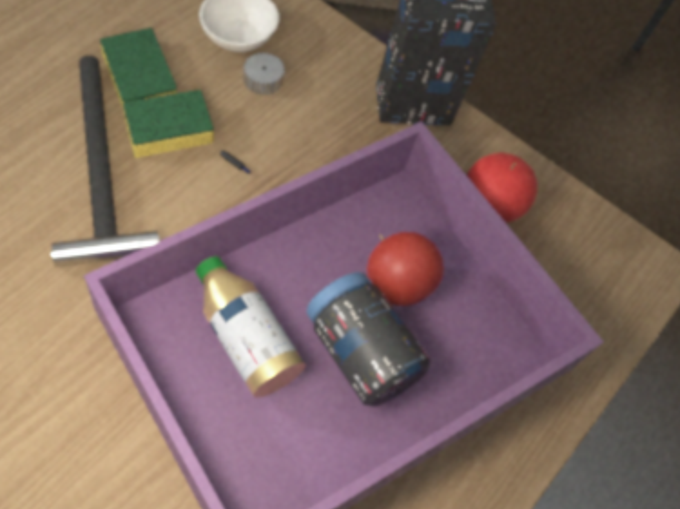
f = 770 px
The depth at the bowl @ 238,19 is 100 cm.
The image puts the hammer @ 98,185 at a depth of 82 cm.
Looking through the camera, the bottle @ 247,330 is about 73 cm away.
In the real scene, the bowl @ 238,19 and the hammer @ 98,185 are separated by 32 cm, point to point.
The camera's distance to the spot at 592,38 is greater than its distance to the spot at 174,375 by 171 cm.
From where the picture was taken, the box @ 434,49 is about 85 cm away.
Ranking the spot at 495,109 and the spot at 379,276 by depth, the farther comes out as the spot at 495,109.
